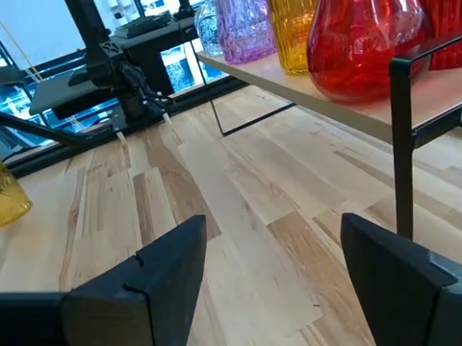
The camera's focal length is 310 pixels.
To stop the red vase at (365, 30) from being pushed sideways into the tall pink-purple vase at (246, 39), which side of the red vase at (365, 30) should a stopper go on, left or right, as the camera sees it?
left
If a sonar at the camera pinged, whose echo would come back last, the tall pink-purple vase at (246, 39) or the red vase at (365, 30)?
the tall pink-purple vase
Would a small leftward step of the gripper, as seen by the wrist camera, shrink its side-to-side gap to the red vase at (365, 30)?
no
